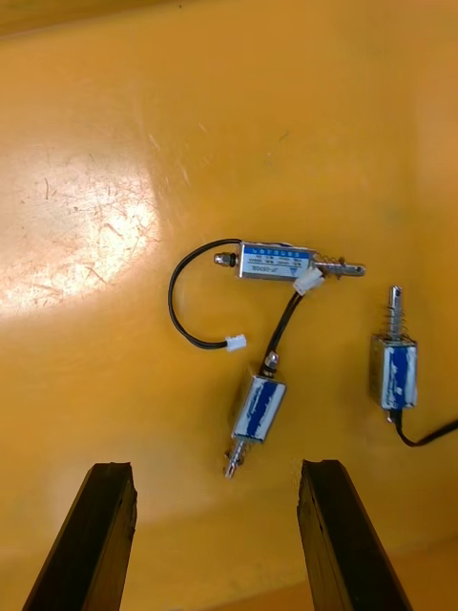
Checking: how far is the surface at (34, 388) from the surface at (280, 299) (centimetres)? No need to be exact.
11cm
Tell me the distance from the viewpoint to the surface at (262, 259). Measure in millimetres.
146mm
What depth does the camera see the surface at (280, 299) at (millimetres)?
164mm
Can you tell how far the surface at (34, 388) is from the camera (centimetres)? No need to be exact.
16cm
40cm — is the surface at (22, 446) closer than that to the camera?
yes
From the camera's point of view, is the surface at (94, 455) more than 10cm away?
yes
